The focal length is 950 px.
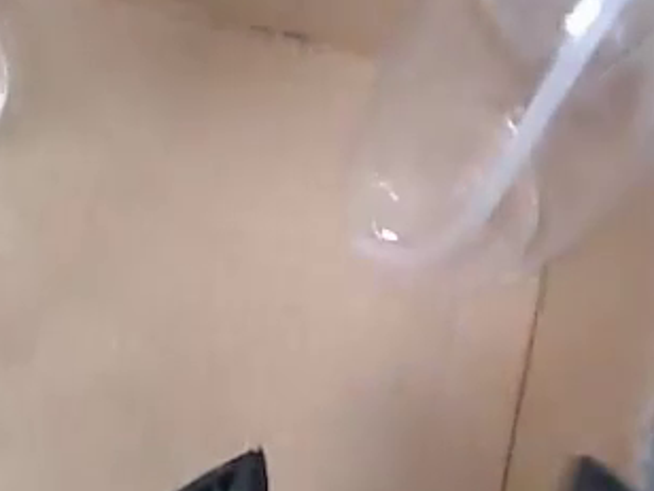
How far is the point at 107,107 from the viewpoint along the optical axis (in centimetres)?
21.3

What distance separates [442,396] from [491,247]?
3.6cm

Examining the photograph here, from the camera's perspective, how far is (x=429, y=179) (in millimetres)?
219

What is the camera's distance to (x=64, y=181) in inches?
8.18

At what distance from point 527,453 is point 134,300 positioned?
9.0 cm

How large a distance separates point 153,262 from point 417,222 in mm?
59

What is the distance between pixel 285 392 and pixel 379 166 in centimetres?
5.5

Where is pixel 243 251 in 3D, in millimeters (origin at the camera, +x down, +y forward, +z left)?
(1, 210, 18)

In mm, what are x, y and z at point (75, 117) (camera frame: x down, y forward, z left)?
(-27, 212, 54)

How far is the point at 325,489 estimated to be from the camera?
0.200m

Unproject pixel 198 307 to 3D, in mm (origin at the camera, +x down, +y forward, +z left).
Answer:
(13, 206, 28)

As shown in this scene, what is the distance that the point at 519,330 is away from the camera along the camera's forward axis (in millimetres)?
215

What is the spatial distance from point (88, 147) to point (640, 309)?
0.391 feet

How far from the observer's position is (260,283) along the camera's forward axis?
209mm

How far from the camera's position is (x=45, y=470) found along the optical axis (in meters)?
0.192

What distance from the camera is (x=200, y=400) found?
0.201 meters

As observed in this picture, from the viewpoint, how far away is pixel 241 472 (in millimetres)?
126
